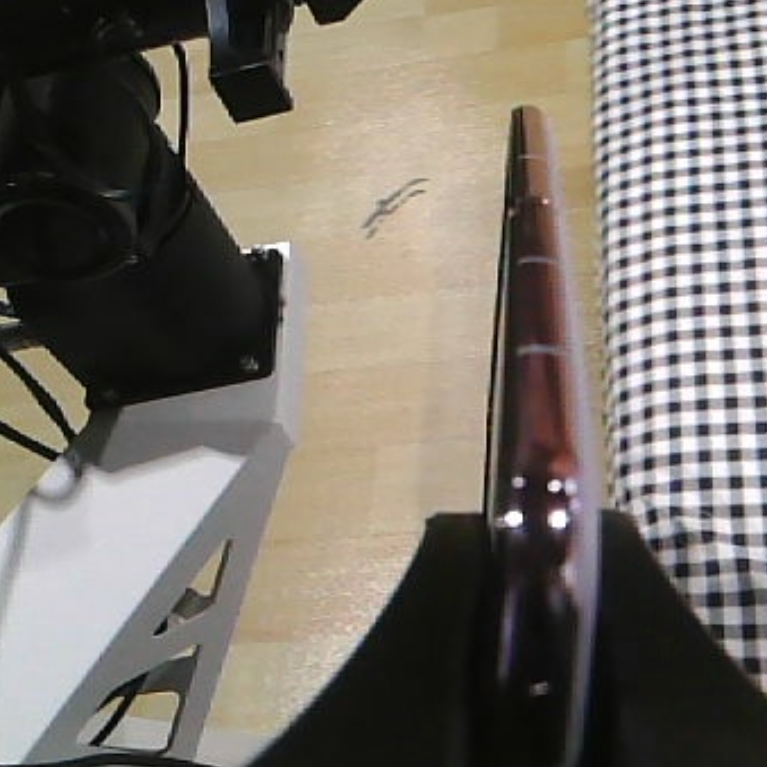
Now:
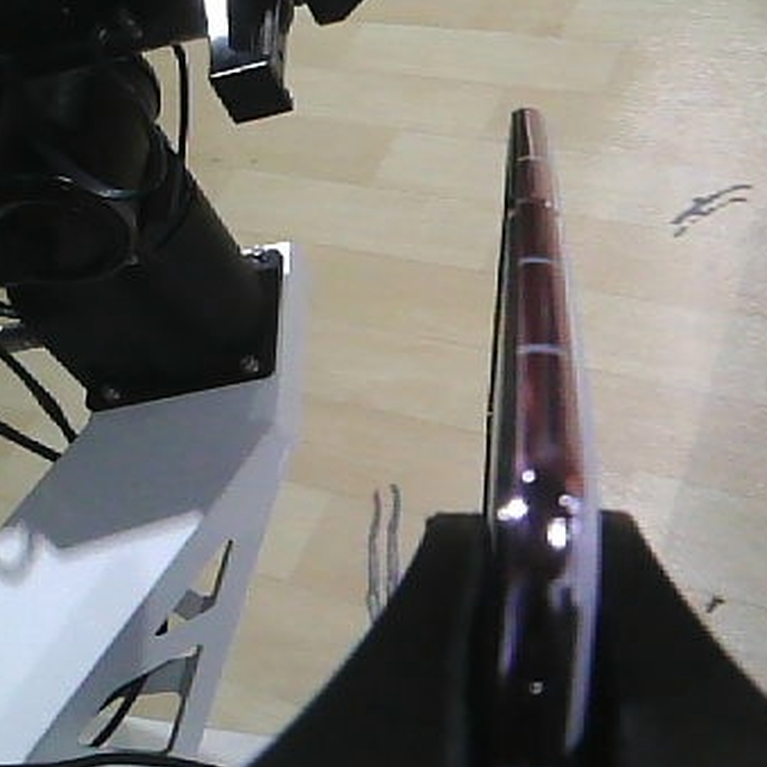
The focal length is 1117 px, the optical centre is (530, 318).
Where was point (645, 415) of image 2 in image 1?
[375, 398]
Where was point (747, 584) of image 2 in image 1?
hidden
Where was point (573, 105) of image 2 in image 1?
[248, 147]
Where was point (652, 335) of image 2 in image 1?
[366, 328]
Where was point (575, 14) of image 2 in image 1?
hidden
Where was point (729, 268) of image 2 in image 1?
[420, 252]
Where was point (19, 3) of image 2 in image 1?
moved
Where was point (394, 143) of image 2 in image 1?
hidden
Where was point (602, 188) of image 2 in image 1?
[292, 214]
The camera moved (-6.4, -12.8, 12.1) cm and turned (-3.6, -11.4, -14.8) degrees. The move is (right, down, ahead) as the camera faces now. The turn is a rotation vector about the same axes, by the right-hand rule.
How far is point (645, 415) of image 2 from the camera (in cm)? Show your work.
In image 1: (375, 398)
Lens distortion: small
With the camera's turn undone = (375, 398) rotated by (3.6, 11.4, 14.8) degrees = (590, 315)
Parallax in y = 315 - 415 = -100 px
Pixels from centre = 315 - 318 = -3 px
Depth = (focal length * move down - pixels from centre * move ahead) / parallax = (1117 * (-12.8) - (-3) * 12.1) / (-100) = (-14297.6 - (-36.3)) / (-100) = -14261.3 / (-100) = 142.6 cm
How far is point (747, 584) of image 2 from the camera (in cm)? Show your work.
In image 1: hidden, so can't triangulate
Depth ~ 125.3 cm
